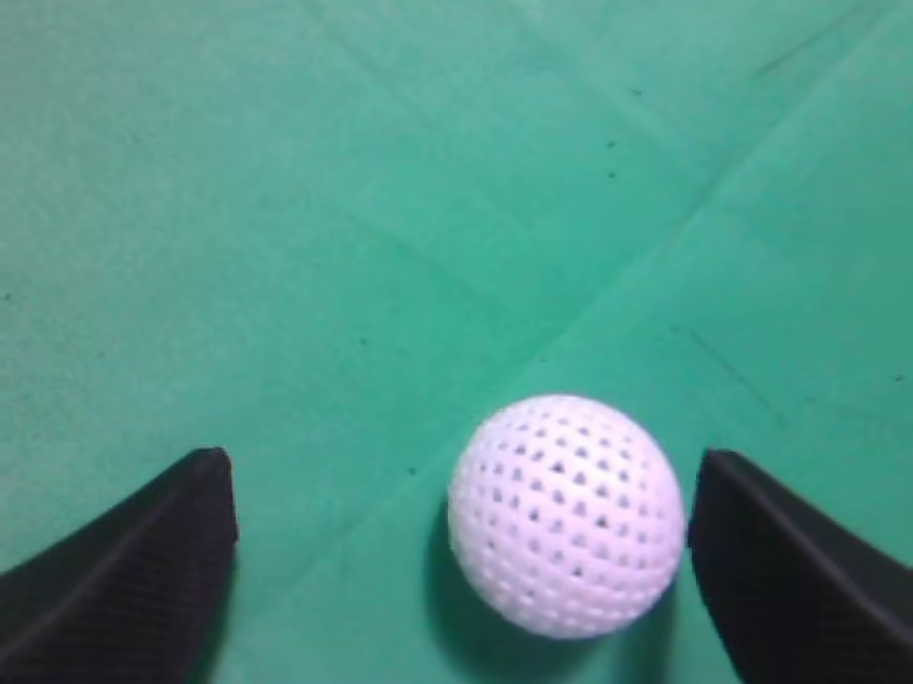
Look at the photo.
<question>Does the ball have a width larger than 1.7 centimetres?</question>
<answer>Yes.</answer>
<question>What distance separates the ball from the camera in cm?</question>
<answer>10.8</answer>
